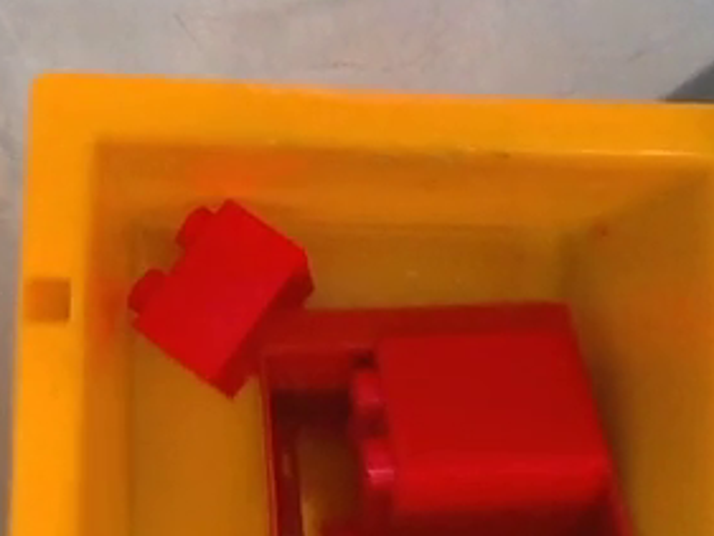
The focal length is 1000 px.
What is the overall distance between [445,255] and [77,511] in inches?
4.33

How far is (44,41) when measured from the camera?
22.7 centimetres

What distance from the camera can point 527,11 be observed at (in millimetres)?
244

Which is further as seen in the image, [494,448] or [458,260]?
[458,260]

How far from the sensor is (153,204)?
188 millimetres

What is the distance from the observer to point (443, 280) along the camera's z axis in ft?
0.746

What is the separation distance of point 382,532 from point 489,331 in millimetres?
44

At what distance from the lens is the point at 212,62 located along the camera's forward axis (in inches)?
9.13

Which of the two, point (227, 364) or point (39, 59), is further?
point (39, 59)

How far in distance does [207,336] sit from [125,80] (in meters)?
0.058

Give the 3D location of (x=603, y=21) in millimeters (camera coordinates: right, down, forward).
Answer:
(60, -60, 247)

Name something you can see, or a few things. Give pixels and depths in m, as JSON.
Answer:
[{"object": "orange bin", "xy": [374, 130], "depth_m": 0.155}]

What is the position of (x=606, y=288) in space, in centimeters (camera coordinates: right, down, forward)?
(4.9, 0.4, 19.8)

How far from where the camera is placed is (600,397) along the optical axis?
19.9 centimetres

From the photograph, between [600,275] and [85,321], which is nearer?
[85,321]

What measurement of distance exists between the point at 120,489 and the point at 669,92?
0.159 m

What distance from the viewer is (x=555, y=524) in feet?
0.596

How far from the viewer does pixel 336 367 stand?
19.5cm
